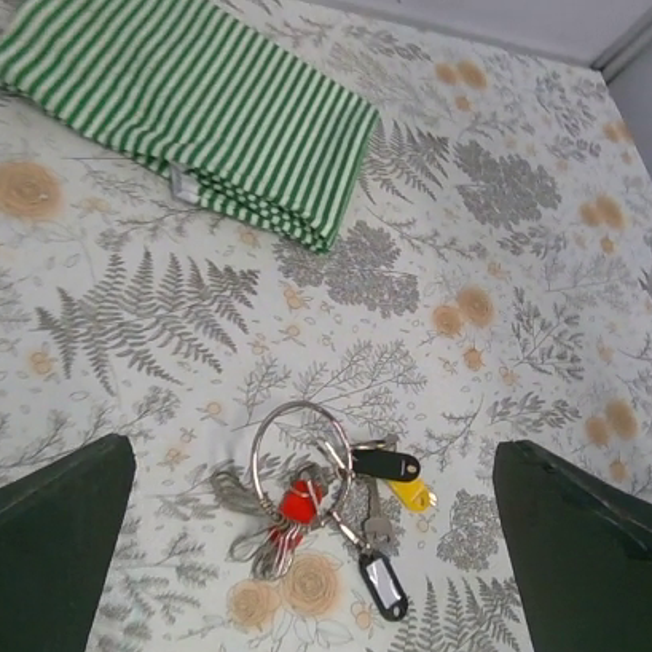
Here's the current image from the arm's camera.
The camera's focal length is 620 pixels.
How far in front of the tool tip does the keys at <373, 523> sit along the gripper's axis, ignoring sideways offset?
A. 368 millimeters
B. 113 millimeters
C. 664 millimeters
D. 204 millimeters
B
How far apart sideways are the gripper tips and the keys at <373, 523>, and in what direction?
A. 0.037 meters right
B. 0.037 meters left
A
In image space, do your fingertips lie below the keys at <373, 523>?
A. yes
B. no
B
